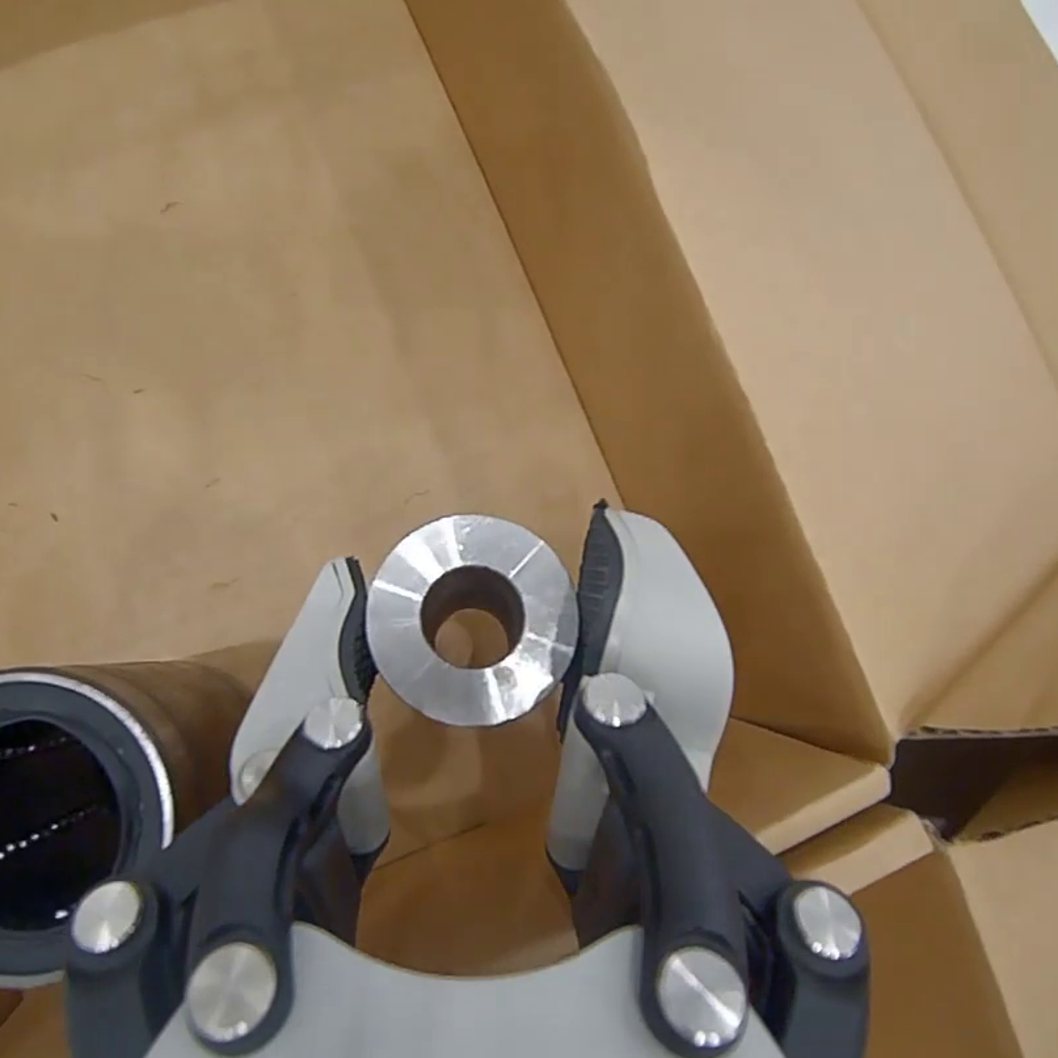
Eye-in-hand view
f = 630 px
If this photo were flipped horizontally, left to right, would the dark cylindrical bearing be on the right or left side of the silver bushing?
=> right
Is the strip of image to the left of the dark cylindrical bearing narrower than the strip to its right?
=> yes
